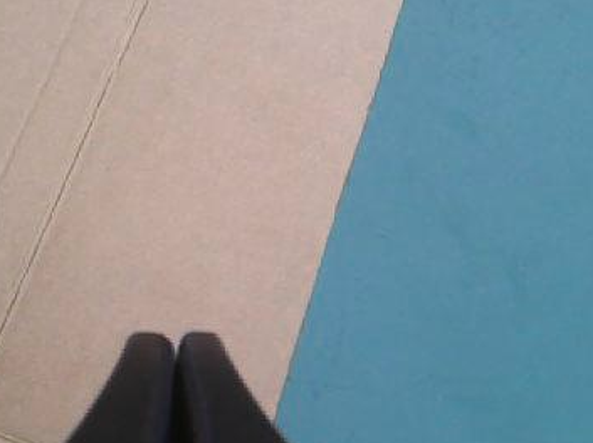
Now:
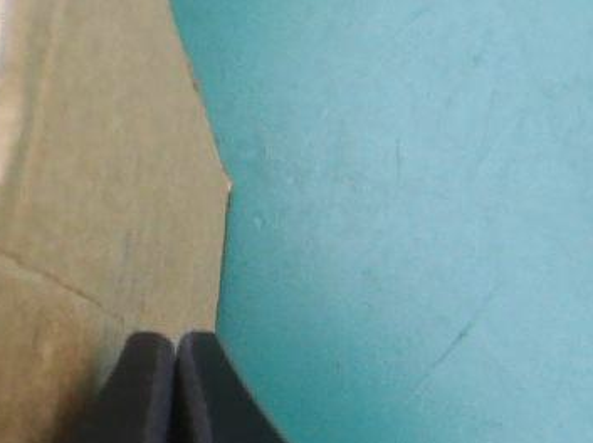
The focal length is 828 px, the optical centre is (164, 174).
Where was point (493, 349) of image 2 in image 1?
out of view
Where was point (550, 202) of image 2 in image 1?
out of view
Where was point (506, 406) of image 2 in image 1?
out of view
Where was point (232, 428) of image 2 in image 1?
on the gripper
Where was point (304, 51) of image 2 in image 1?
out of view
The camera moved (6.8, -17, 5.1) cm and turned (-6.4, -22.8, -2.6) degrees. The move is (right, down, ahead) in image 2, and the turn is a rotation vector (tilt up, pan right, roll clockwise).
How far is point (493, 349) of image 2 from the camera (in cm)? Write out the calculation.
Same point in image 1: out of view, so can't triangulate
Estimated depth ≈ 23.6 cm
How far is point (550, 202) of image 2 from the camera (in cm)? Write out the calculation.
Same point in image 1: out of view, so can't triangulate
Estimated depth ≈ 24.0 cm
